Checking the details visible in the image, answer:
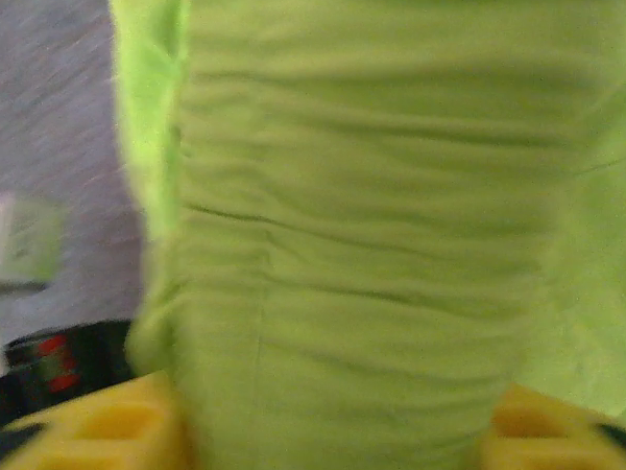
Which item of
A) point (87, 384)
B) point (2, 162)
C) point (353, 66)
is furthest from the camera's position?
point (2, 162)

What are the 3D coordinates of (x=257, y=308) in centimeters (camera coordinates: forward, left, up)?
(6.4, 0.9, -1.1)

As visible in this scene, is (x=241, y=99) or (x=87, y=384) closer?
(x=241, y=99)

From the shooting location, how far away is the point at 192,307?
6.7 cm

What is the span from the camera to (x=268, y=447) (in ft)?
0.202

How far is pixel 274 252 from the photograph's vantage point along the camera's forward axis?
63 millimetres

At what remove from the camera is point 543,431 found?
6.6cm

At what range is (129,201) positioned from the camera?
259mm

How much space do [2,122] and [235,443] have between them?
1.049 ft

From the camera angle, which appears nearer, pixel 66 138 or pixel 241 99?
pixel 241 99

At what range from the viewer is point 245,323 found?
6.4 centimetres

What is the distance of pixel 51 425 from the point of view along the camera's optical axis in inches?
2.53

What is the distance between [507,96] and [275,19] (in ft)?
0.118

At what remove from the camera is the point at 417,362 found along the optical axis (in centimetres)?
6.0

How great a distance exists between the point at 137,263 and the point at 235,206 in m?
0.226

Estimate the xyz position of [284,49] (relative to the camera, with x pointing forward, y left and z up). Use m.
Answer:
(0.060, 0.004, 0.027)

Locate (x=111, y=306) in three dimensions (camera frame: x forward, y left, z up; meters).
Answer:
(0.278, 0.137, -0.049)

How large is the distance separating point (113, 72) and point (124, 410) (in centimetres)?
23.6

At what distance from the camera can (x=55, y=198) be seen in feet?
0.915

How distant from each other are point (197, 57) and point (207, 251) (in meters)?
0.031

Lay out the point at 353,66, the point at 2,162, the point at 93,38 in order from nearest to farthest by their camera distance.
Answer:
the point at 353,66
the point at 93,38
the point at 2,162

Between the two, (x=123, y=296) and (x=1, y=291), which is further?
(x=123, y=296)

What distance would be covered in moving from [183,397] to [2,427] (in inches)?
5.01
